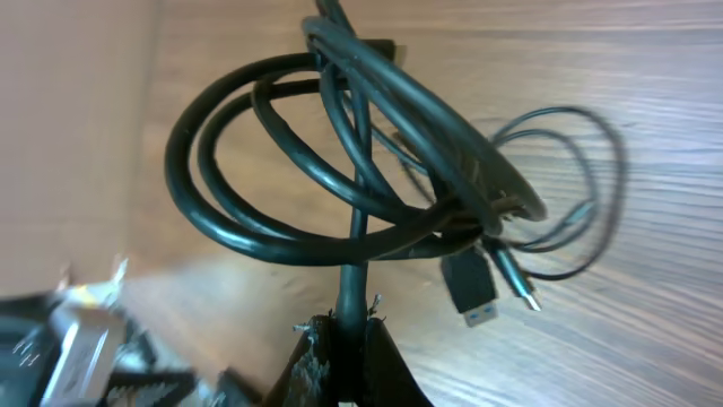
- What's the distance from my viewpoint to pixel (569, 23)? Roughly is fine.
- about 358 millimetres
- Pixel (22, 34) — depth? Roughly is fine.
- about 612 millimetres
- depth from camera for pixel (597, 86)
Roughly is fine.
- about 345 millimetres
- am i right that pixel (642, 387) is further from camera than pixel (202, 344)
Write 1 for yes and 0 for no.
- 0
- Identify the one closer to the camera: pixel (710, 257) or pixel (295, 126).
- pixel (710, 257)
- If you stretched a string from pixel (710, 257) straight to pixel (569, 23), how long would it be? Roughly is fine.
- about 243 millimetres
